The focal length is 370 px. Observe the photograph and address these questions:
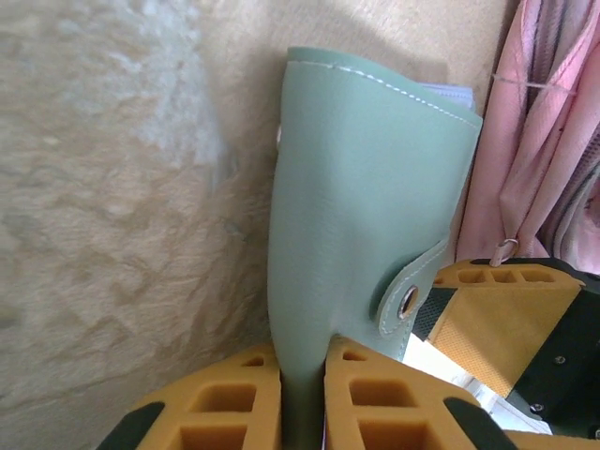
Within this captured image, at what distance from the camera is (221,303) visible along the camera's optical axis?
0.08 m

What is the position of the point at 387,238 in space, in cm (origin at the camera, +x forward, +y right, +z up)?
(8.4, 2.1, -0.4)

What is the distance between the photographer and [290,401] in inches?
2.99

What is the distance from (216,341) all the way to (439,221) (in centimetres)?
6.8

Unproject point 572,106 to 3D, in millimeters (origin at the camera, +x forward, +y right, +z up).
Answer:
(130, 100, 42)

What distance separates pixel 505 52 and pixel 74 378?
159 millimetres

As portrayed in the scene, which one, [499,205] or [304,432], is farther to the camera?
[499,205]

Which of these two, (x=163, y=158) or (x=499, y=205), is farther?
(x=499, y=205)

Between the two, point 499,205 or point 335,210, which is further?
point 499,205

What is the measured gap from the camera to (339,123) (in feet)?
0.20

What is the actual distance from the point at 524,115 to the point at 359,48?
0.10 metres

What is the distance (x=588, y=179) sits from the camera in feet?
0.47

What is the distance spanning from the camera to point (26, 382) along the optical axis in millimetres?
61

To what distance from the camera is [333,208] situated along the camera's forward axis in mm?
66

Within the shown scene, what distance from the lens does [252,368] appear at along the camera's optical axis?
7.6cm

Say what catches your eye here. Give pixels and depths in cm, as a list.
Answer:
- green wallet (366, 206): 7.3 cm

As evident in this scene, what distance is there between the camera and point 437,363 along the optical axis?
0.24 meters

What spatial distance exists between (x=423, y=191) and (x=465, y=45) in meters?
0.06
